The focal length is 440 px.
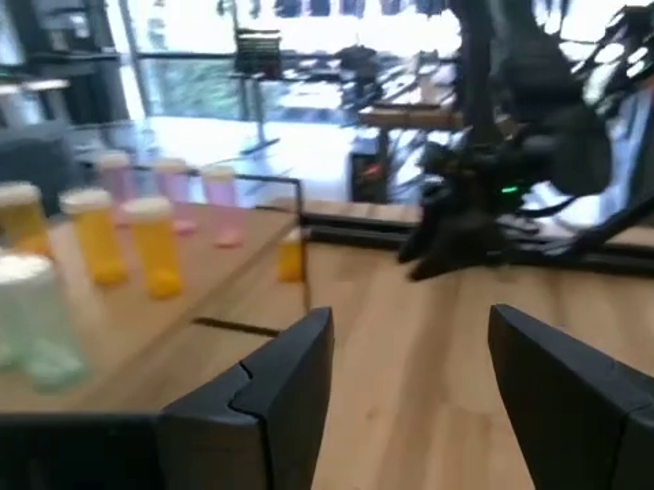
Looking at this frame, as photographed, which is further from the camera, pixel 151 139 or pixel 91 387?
pixel 151 139

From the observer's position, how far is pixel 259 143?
14.442 ft

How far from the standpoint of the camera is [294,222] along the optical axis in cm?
41.6

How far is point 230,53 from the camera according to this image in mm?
4193

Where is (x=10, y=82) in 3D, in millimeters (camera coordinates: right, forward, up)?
(-2050, 3074, 1060)

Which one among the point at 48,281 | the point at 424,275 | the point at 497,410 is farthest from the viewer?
the point at 424,275

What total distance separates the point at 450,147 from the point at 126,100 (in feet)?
14.66

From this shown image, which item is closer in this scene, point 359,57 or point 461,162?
point 461,162

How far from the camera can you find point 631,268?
56.4 centimetres

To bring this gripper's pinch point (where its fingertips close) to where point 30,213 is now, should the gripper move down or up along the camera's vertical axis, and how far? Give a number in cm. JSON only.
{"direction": "up", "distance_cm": 4.1}

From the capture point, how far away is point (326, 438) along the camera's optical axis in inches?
14.30

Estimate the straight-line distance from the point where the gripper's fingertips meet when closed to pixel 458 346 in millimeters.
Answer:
381

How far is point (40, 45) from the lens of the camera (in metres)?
3.41

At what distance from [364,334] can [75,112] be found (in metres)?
4.05

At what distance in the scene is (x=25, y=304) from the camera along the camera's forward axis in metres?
0.20

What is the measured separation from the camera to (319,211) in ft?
2.72

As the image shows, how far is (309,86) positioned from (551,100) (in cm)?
390.7

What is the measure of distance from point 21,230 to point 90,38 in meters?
4.20

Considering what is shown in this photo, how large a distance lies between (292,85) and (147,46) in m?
1.50

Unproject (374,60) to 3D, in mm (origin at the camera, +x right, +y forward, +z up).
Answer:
(415, 3806, 1599)

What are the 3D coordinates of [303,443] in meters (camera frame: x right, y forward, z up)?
(-0.004, 0.077, -0.035)

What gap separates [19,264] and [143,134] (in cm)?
459.6

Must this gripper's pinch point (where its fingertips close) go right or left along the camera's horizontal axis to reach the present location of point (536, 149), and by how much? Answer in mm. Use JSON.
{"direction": "right", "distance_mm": 170}

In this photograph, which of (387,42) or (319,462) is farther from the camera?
(387,42)

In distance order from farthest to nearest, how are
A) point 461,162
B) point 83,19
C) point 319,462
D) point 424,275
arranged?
point 83,19, point 424,275, point 461,162, point 319,462

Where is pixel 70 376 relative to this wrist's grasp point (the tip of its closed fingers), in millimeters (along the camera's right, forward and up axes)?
(-145, 117, -44)

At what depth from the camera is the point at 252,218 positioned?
16.35 inches
